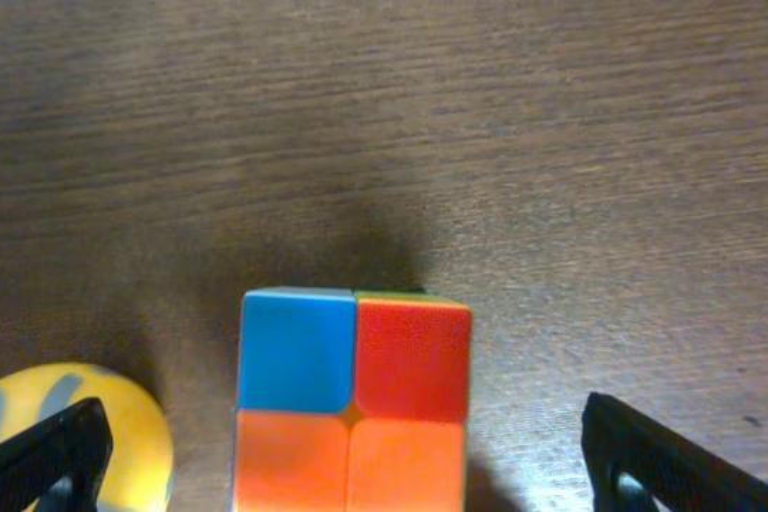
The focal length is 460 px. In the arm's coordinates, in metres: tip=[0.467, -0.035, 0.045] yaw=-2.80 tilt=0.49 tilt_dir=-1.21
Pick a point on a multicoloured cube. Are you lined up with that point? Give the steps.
Multicoloured cube: pixel (354, 357)
Spot straight below the gripper: (332, 420)
Error right in the image ≈ 0.005 m
Error up in the image ≈ 0.013 m
Image right, in the arm's axes = (cos(yaw), sin(yaw)) = (cos(-2.80), sin(-2.80)) = (-0.942, -0.335)
Image up, in the arm's axes = (-sin(yaw), cos(yaw)) = (0.335, -0.942)
Move = error right × image right + error up × image up = 0.005 × (-0.942, -0.335) + 0.013 × (0.335, -0.942) = (0.000, -0.014) m
Goal = tip + move = (0.467, -0.035) + (0.000, -0.014) = (0.467, -0.049) m
Distance to move = √(0.000² + (-0.014)²) = 0.014 m
Lined up (within 0.02 m)? 0.014 < 0.02, so yes
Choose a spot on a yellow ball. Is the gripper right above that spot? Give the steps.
Yellow ball: pixel (26, 397)
Spot straight below the gripper: (332, 420)
Error right in the image ≈ -0.070 m
Error up in the image ≈ 0.002 m
Image right, in the arm's axes = (cos(yaw), sin(yaw)) = (cos(-2.80), sin(-2.80)) = (-0.942, -0.335)
Image up, in the arm's axes = (-sin(yaw), cos(yaw)) = (0.335, -0.942)
Move = error right × image right + error up × image up = -0.070 × (-0.942, -0.335) + 0.002 × (0.335, -0.942) = (0.067, 0.022) m
Goal = tip + move = (0.467, -0.035) + (0.067, 0.022) = (0.534, -0.013) m
Distance to move = √(0.067² + 0.022²) = 0.071 m
Lined up (within 0.02 m)? 0.071 ≥ 0.02, so no
